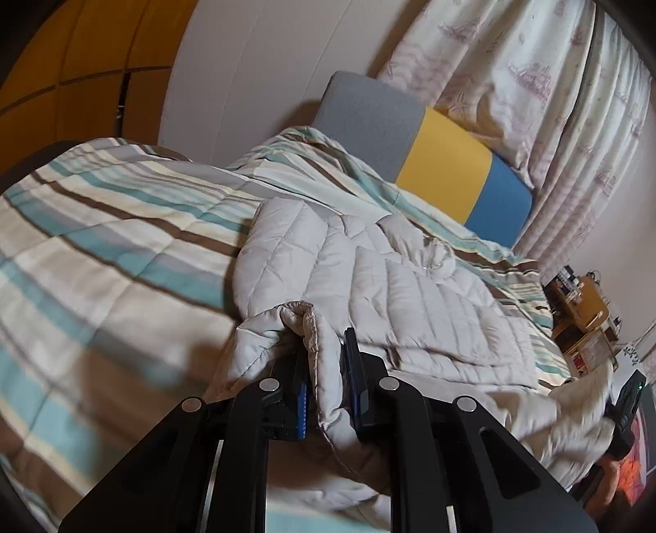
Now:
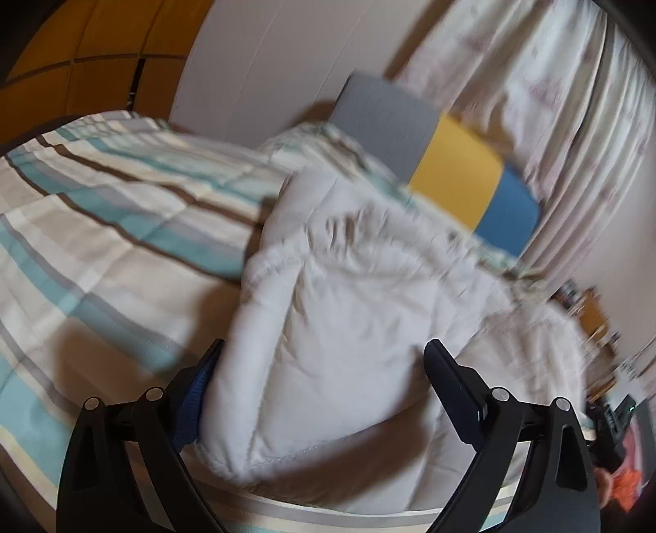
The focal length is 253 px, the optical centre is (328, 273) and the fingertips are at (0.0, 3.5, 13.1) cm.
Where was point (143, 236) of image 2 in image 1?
[139, 272]
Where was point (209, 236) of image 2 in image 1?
[193, 267]
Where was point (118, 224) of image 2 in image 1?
[116, 262]
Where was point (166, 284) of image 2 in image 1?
[161, 315]
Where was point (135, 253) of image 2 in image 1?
[134, 289]
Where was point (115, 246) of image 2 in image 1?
[116, 284]
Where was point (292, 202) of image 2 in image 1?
[260, 235]
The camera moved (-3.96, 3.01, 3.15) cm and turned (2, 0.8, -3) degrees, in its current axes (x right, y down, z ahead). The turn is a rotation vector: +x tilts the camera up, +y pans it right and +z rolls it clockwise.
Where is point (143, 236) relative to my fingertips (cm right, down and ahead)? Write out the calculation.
Match in image 1: (139, 272)
Lens distortion: too large to triangulate
Depth by eye ≈ 18.5 cm
Right of the camera ≈ -17.0 cm
Down from the camera ≈ -3.3 cm
Offset = (right, down, depth) - fingertips = (-17.0, -3.3, 18.5) - (0.0, 3.5, 13.1) = (-17.0, -6.8, 5.4) cm
Would the fingertips close on that exact spot? no
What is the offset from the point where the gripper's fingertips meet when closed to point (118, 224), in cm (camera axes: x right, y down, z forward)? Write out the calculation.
Match in image 1: (116, 262)
Lens distortion: too large to triangulate
Depth by eye ≈ 17.7 cm
Right of the camera ≈ -20.2 cm
Down from the camera ≈ -4.6 cm
Offset = (right, down, depth) - fingertips = (-20.2, -4.6, 17.7) - (0.0, 3.5, 13.1) = (-20.2, -8.1, 4.6) cm
Would the fingertips close on that exact spot? no
